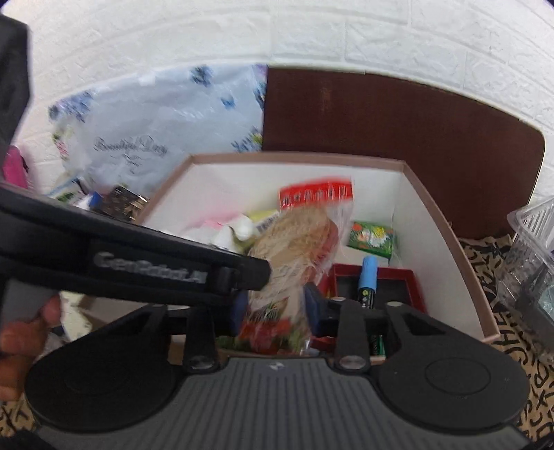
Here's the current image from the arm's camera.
[INFO] more distant: pixel (207, 102) or pixel (344, 317): Pixel (207, 102)
[INFO] Euclidean distance pixel (246, 180) to pixel (207, 102): 4.9 inches
[INFO] estimated depth of pixel (357, 181): 13.1 inches
[INFO] pixel (71, 133) range from camera: 15.0 inches
[INFO] 3D dist pixel (298, 123) to pixel (402, 142): 5.7 inches
[INFO] camera depth of pixel (298, 123): 12.8 inches
[INFO] depth of pixel (402, 142): 12.3 inches
